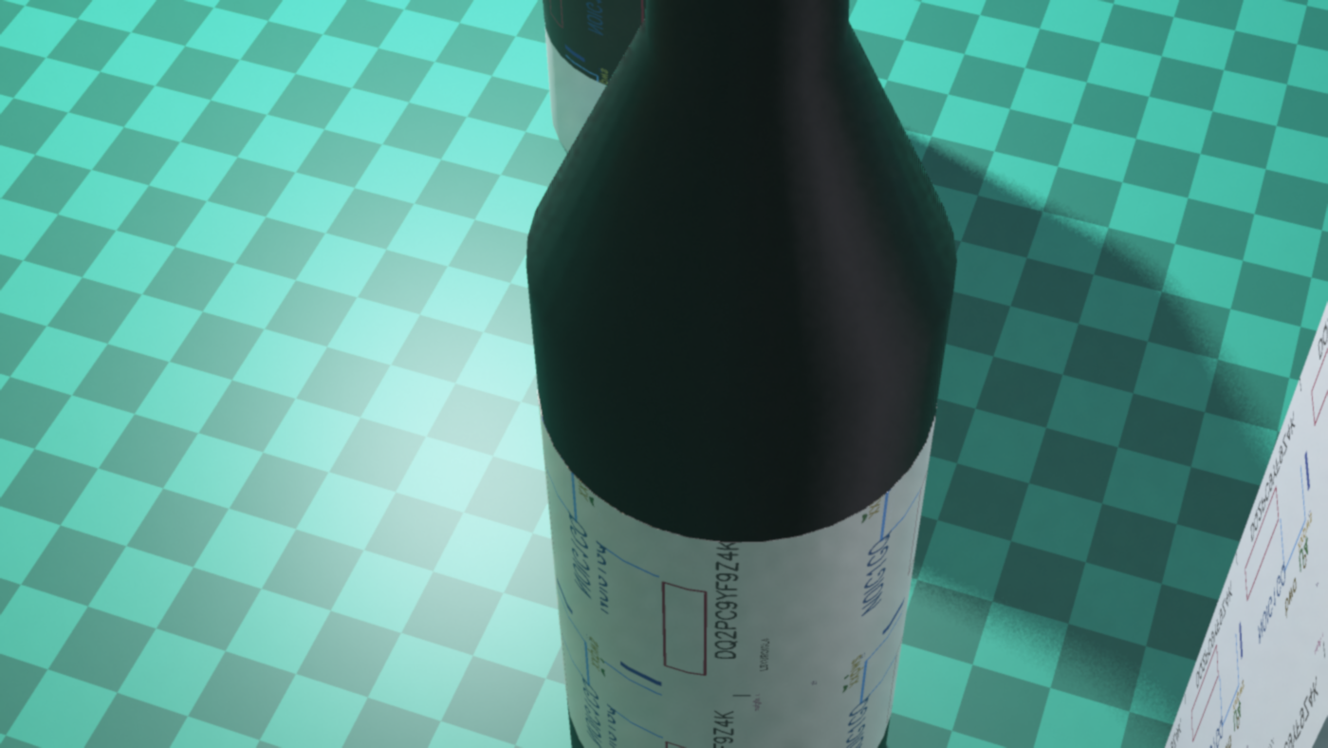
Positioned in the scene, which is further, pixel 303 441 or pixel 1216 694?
pixel 303 441

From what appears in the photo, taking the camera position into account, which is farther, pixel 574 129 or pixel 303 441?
pixel 574 129

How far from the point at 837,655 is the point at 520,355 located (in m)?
0.207

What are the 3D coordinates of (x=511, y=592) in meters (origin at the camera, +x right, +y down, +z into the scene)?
(-0.040, 0.057, 0.537)

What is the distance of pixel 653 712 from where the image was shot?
0.420 metres

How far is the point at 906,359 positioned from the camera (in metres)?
0.344

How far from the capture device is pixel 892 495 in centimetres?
37.4

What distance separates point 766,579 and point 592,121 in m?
0.092

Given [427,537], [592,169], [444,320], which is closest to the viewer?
[592,169]

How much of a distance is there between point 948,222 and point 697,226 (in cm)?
5.9

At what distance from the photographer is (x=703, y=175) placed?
318 mm

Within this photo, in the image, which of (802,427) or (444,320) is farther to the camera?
(444,320)

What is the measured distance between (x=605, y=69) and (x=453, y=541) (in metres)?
0.147

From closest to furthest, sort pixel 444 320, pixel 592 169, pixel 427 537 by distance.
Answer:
pixel 592 169 < pixel 427 537 < pixel 444 320

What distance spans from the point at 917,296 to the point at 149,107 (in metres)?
0.382

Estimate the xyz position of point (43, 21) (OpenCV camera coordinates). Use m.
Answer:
(-0.207, -0.118, 0.682)

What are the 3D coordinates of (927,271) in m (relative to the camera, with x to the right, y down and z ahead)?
(0.044, -0.017, 0.345)

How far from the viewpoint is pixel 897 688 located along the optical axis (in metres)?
0.518

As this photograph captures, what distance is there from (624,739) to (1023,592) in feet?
0.472

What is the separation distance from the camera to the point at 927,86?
2.155 feet

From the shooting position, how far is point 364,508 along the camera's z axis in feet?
1.820

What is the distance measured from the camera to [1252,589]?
0.371 m

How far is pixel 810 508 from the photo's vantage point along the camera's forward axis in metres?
0.360
